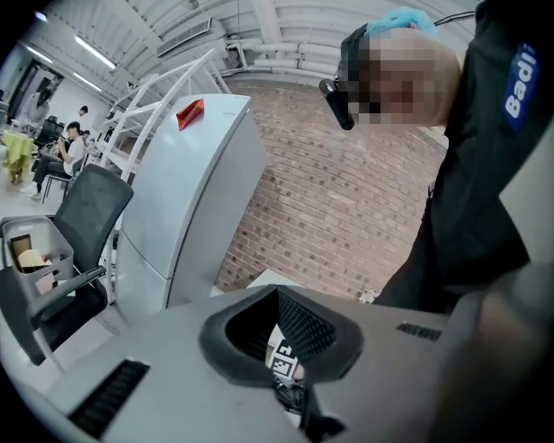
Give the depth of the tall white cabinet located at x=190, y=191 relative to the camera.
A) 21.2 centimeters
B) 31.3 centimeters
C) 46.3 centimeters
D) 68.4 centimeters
C
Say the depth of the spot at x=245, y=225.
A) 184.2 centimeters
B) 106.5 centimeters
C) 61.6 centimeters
B
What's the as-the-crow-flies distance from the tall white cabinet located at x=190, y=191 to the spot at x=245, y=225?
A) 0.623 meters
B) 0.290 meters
A
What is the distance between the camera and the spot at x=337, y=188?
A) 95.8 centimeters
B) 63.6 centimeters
A
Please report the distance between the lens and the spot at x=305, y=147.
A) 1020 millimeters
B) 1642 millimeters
A
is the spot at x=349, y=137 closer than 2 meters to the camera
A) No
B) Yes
B
